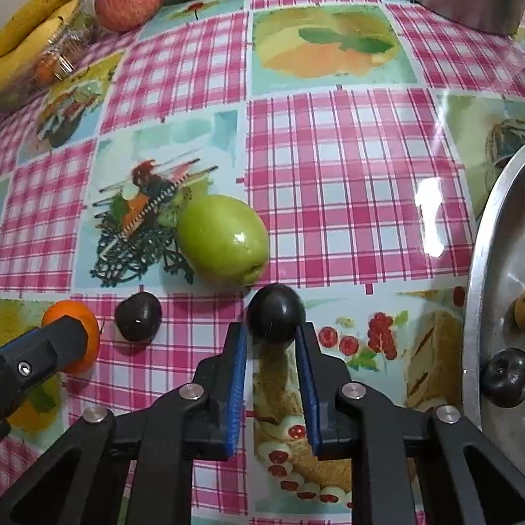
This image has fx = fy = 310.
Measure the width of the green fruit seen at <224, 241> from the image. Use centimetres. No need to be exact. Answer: Around 4 cm
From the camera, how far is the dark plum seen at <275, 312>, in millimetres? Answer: Around 130 mm
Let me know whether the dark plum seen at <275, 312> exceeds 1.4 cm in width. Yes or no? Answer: Yes
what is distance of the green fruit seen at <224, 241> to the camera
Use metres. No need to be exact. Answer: Around 0.13 m
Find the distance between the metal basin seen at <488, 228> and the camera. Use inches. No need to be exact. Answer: Around 4 in
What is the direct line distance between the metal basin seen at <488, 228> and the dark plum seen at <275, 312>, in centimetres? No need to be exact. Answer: Around 10 cm
